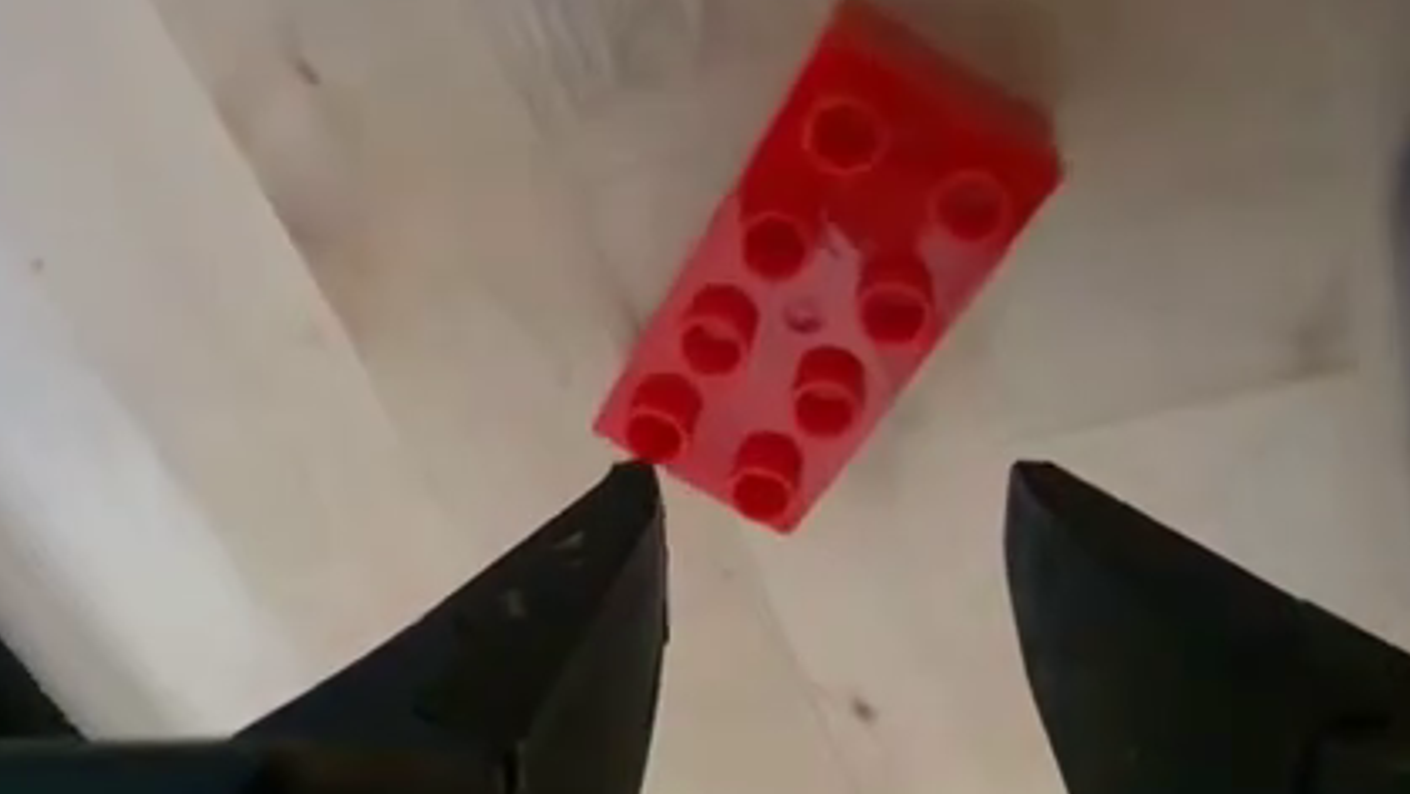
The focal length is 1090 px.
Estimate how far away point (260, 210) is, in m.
0.159
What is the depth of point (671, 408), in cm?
13.8
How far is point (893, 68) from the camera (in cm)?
11.6
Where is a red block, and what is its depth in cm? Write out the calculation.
Location: (826, 264)
Edges: (718, 209), (938, 340)
Span in the image = √((938 − 718)² + (340 − 209)²) = 256 px
Physical span ≈ 3.0 cm
Depth = focal length × physical span / span in the image = 1090 × 3.0 / 256 = 12.8 cm
